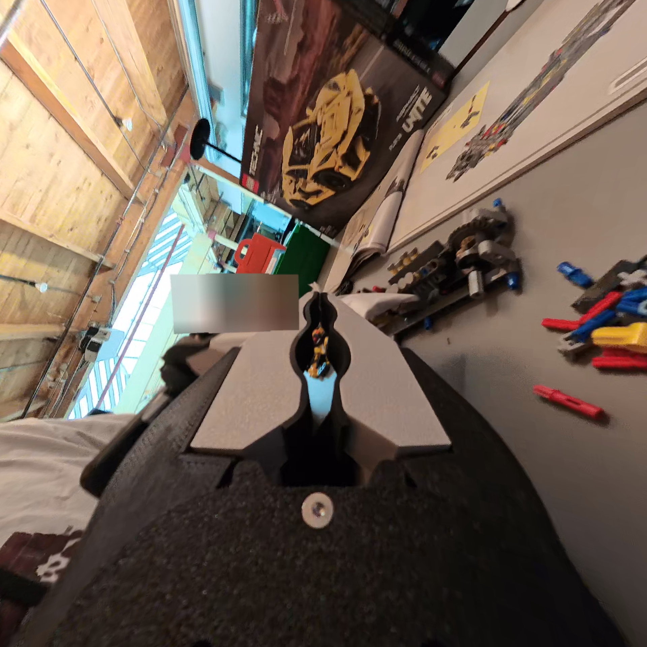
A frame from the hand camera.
(1) What's the length of the vector from the half-built model at <469, 259> to pixel <196, 85>?
Options: 231.8 cm | 151.4 cm | 354.7 cm | 542.9 cm
Solution: 542.9 cm
(2) What's the length of the vector from pixel <378, 588> to pixel <289, 81>?
Options: 110.8 cm | 26.8 cm | 54.5 cm
Solution: 54.5 cm
(3) What's the length of the vector from pixel <11, 151> to pixel <69, 49>?
Options: 80.8 cm | 122.4 cm | 53.4 cm | 185.3 cm
Solution: 122.4 cm
(4) What's the length of the vector from pixel <562, 180> to pixel <519, 518>?
Options: 18.3 cm | 69.0 cm | 35.6 cm
Solution: 18.3 cm
(5) How far into the scene is pixel <562, 180>, counting from the camera?
Options: 32.9 cm | 3.3 cm | 7.1 cm | 15.3 cm
Solution: 15.3 cm
(6) Find the distance between pixel <69, 49> and the camera.
Options: 437.4 cm | 280.5 cm | 179.8 cm
Solution: 280.5 cm
(7) The half-built model at <469, 259> or pixel <196, 85>: which one is farther away from the camera?
Options: pixel <196, 85> | the half-built model at <469, 259>
Solution: pixel <196, 85>
